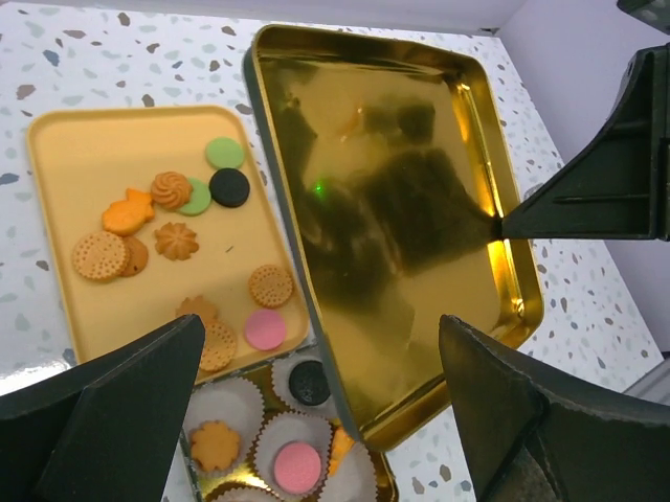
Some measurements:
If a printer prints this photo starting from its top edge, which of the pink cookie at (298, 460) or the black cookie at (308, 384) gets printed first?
the black cookie
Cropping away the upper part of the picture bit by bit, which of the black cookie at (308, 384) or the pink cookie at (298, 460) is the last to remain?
the pink cookie
